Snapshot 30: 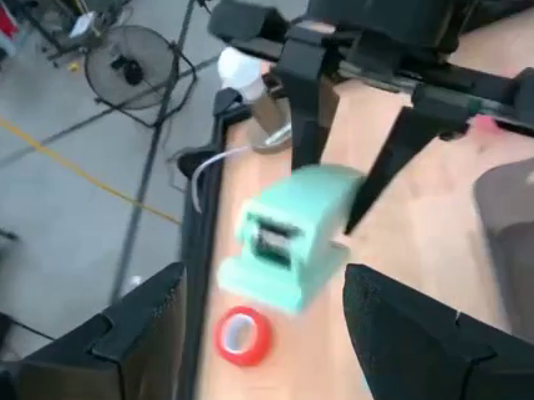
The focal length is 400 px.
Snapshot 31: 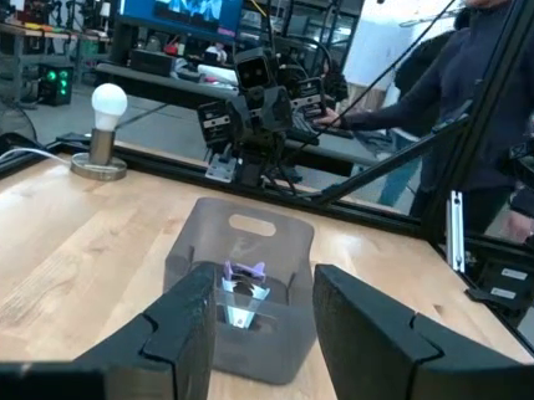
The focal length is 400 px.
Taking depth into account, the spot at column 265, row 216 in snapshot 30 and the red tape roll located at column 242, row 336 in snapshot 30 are 0.33 m apart.
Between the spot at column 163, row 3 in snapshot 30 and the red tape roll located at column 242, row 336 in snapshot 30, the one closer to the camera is the red tape roll located at column 242, row 336 in snapshot 30.
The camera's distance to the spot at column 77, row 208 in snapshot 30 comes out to 2.51 m.
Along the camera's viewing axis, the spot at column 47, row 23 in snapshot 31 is 4.20 m out.
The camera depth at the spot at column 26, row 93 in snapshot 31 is 4.36 m.
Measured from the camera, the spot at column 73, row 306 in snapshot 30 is 1.98 m away.
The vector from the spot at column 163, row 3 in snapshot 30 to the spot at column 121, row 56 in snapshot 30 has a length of 1.66 m.
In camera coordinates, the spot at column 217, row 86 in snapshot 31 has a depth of 1.10 m.
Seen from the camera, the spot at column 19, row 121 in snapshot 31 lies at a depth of 2.27 m.
